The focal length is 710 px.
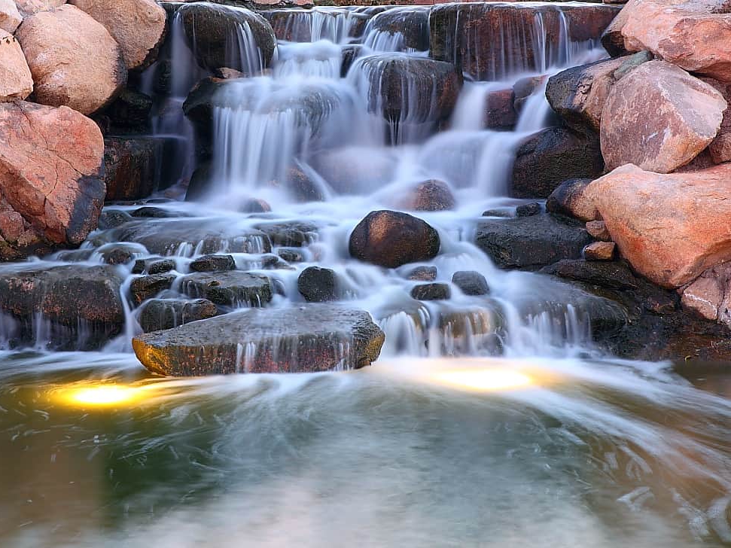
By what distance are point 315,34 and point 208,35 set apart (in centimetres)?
235

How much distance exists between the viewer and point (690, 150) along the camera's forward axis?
6556mm

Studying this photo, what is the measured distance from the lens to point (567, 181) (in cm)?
768

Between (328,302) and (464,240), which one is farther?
(464,240)

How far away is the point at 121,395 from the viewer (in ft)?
15.2

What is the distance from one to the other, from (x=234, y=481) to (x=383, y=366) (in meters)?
2.23

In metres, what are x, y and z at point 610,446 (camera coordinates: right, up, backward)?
(1.36, -0.95, -3.92)

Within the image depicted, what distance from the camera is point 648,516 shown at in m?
3.05

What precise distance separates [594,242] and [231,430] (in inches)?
166

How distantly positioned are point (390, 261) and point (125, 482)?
4.11m

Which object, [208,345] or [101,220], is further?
[101,220]

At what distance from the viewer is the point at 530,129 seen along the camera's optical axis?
9.42 metres

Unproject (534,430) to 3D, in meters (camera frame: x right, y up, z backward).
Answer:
(0.99, -0.92, -4.15)

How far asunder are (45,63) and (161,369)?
432 cm

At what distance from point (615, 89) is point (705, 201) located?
7.17 ft

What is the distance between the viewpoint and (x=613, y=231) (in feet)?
21.5

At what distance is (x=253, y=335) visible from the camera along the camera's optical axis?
17.3 ft

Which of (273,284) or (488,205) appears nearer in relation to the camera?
(273,284)

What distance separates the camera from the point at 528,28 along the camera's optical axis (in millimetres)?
10595

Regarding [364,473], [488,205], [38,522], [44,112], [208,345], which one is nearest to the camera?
[38,522]

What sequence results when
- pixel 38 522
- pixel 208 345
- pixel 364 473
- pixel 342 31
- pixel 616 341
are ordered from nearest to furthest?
1. pixel 38 522
2. pixel 364 473
3. pixel 208 345
4. pixel 616 341
5. pixel 342 31

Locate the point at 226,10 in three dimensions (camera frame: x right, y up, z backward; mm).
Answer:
(-1968, 3737, -10038)

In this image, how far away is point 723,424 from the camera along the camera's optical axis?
4321mm
